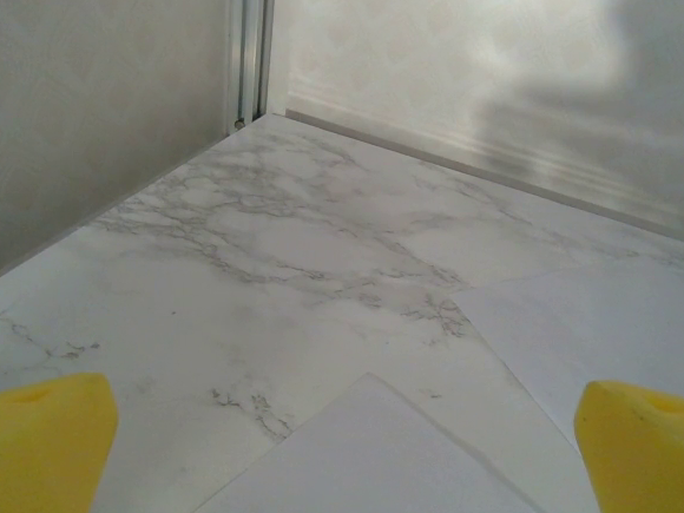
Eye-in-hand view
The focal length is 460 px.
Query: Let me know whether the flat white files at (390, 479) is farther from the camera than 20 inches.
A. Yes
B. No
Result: B.
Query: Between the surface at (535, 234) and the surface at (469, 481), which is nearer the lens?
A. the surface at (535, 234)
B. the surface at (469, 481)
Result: B.
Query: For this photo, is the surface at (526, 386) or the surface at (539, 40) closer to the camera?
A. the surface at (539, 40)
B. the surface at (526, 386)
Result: B.
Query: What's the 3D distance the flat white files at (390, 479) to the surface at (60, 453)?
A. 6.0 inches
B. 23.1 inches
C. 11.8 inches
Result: A.
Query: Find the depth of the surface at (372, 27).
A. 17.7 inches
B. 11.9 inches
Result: A.
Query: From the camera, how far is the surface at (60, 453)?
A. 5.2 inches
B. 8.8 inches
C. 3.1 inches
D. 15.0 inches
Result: C.
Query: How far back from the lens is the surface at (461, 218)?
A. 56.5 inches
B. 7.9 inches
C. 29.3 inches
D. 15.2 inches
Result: D.
